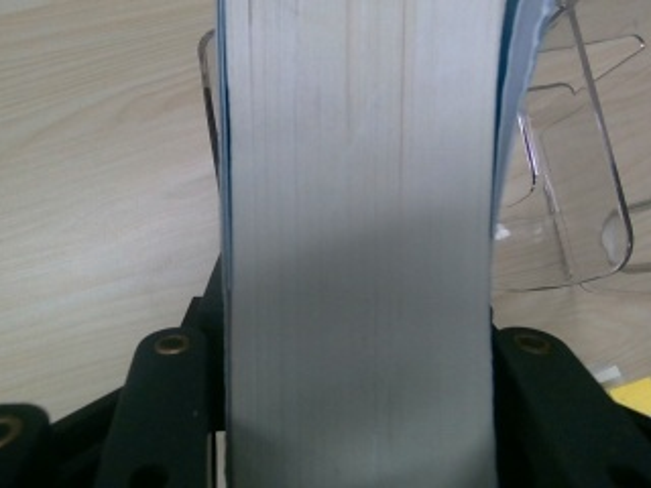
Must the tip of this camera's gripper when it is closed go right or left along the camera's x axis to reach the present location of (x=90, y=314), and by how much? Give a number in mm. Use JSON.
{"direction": "left", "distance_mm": 156}

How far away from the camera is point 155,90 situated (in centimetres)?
29.9

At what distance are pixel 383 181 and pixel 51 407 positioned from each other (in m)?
0.30

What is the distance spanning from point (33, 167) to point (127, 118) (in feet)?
0.23

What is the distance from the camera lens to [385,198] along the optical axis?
6.5 centimetres

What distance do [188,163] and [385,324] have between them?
265 mm

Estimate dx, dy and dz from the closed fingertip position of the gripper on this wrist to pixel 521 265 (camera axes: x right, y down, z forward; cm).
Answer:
(14.5, 0.8, 22.6)

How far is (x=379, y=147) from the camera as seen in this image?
0.211 feet

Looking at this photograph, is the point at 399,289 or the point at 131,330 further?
the point at 131,330

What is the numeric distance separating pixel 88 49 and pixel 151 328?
19.8cm

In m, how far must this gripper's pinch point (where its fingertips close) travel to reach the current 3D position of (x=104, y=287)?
0.23

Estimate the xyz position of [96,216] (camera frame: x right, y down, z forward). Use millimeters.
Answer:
(-155, -19, 286)

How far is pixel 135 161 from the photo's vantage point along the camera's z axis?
0.961 feet

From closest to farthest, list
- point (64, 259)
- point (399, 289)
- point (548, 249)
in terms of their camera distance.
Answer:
point (399, 289)
point (64, 259)
point (548, 249)

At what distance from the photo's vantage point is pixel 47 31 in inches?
11.33

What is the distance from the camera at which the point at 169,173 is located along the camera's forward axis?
0.974 ft

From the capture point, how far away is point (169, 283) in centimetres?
29.2

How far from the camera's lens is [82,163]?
0.939 ft

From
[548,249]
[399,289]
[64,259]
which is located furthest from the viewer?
[548,249]

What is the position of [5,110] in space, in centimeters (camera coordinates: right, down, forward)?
(-21.7, -9.1, 27.9)

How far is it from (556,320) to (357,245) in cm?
32.6

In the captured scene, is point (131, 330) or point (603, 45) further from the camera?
point (603, 45)

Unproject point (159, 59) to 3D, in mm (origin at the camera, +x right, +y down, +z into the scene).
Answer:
(-117, -130, 301)

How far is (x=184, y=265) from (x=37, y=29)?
0.19 m

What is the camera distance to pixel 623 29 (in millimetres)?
371

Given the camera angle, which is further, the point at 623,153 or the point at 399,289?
the point at 623,153

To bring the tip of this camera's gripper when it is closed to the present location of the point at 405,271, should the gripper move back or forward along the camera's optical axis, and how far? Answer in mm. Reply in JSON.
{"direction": "back", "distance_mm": 48}
